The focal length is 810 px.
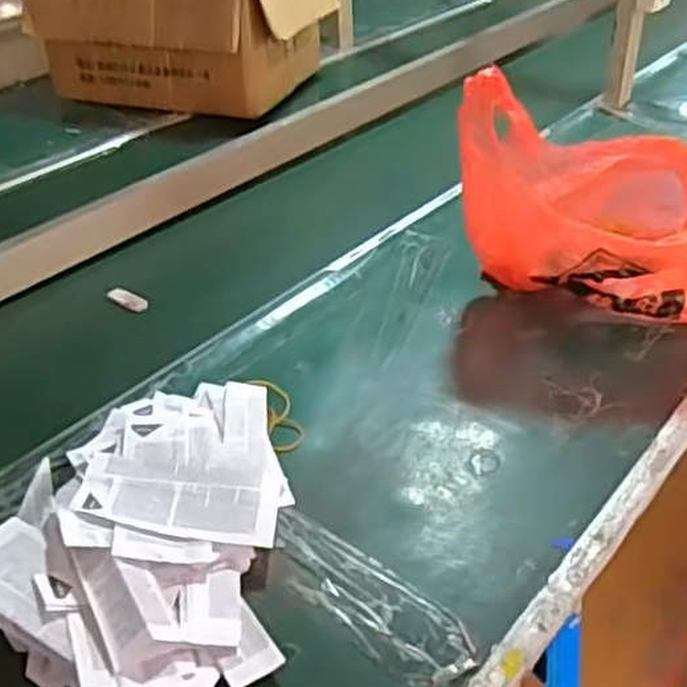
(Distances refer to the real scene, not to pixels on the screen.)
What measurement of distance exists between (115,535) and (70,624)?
0.07 meters

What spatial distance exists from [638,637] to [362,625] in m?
0.92

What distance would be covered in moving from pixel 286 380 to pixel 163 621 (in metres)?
0.28

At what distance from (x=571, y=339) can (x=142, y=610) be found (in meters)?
0.47

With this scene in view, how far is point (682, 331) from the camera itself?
78.8cm

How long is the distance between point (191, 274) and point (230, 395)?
29.5 centimetres

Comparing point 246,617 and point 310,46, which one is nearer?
point 246,617

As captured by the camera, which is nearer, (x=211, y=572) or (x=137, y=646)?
(x=137, y=646)

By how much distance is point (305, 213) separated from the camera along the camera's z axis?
3.604ft

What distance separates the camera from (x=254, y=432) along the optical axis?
677 mm

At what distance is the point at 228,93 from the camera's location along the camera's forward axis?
1233mm

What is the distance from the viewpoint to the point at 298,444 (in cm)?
67.8

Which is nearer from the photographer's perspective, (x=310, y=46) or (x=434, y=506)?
(x=434, y=506)

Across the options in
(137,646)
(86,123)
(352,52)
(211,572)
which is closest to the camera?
(137,646)

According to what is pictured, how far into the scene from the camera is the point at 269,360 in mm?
769

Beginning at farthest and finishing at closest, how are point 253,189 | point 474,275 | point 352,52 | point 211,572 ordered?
point 352,52 → point 253,189 → point 474,275 → point 211,572

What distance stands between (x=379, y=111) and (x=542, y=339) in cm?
55.8

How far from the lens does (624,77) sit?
1.21 meters

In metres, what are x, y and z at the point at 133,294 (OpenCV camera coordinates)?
(-0.227, -0.053, 0.874)

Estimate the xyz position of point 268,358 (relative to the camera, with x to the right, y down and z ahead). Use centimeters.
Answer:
(-7.2, 1.4, 77.2)

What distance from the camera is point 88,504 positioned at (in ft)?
1.86

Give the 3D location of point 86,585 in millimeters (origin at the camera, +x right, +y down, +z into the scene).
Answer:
(-164, 155, 523)

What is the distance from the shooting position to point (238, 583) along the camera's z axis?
55.6 centimetres
